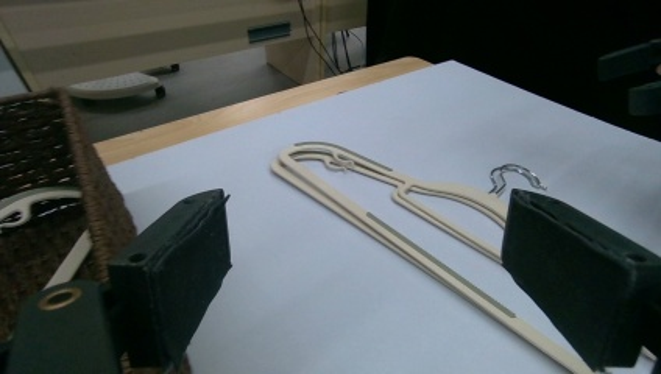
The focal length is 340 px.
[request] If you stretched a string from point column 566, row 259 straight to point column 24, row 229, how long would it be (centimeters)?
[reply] ~40 centimeters
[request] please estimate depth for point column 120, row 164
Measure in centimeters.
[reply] ~39 centimeters
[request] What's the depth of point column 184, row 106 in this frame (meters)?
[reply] ~1.70 meters
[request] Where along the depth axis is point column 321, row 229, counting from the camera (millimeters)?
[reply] ~326 millimeters
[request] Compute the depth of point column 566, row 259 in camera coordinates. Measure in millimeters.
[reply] ~74 millimeters
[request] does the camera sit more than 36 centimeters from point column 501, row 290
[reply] no
